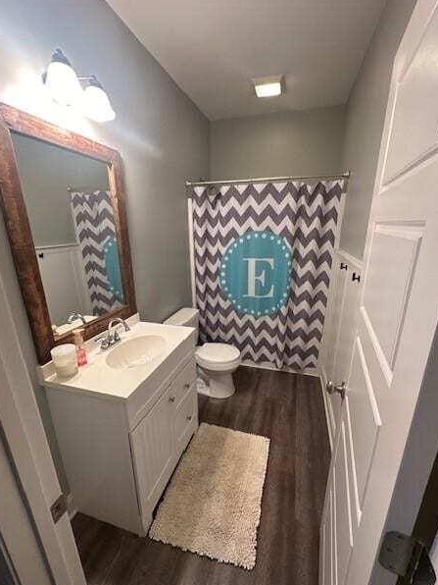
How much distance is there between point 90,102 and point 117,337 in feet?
3.82

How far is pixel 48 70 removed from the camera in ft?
3.42

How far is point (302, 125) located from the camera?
2.54m

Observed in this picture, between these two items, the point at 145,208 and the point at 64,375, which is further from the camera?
the point at 145,208

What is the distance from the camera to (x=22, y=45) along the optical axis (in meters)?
1.01

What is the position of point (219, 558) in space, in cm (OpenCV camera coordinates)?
(0, 123, 113)

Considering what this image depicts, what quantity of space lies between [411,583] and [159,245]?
1.99 metres

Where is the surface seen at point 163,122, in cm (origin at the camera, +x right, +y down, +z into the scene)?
(-41, -126, 195)

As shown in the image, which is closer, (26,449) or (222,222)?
(26,449)

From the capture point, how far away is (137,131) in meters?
1.69

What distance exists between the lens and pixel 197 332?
2.54 meters

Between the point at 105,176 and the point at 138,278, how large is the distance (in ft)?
2.11

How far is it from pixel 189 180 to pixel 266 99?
961mm

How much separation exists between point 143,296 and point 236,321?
111 centimetres

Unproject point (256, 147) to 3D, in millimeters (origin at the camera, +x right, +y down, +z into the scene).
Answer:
(389, -1497, 2705)

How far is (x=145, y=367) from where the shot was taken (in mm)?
1206

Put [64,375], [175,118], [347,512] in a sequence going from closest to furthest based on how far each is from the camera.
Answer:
[347,512]
[64,375]
[175,118]

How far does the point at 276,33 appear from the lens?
5.18 feet

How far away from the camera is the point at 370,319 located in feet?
2.35

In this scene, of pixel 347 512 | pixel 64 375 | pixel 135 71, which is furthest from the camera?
pixel 135 71

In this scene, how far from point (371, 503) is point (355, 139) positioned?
86.0 inches

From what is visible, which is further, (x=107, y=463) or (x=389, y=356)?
(x=107, y=463)

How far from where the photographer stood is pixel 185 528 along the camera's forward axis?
4.07ft
